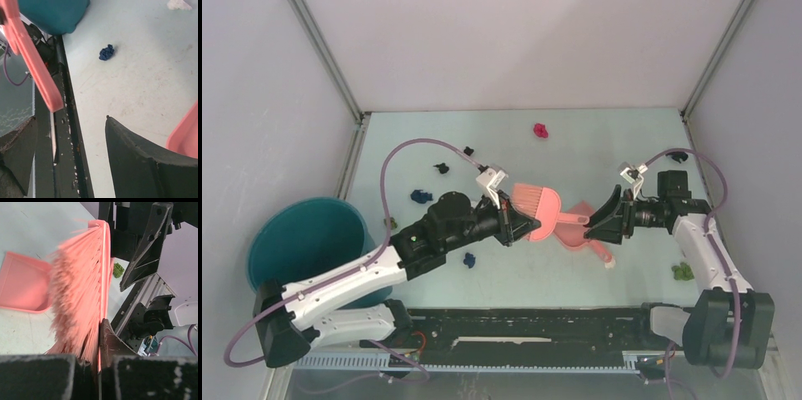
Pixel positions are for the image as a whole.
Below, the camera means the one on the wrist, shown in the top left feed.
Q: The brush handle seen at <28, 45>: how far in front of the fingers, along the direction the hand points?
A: Counting only the direction the gripper points, the brush handle seen at <28, 45> is ahead of the jaw tips by 42mm.
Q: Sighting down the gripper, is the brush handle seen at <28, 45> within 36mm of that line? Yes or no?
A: no
